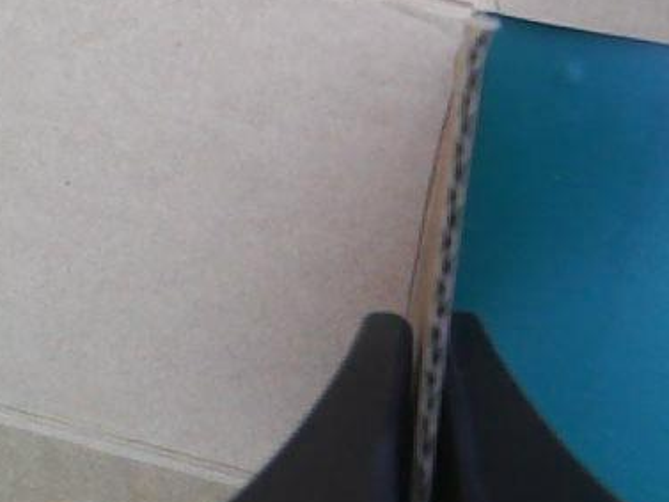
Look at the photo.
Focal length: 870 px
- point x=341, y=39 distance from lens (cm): 17.2
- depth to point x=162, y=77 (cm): 18.5
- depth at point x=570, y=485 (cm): 8.0
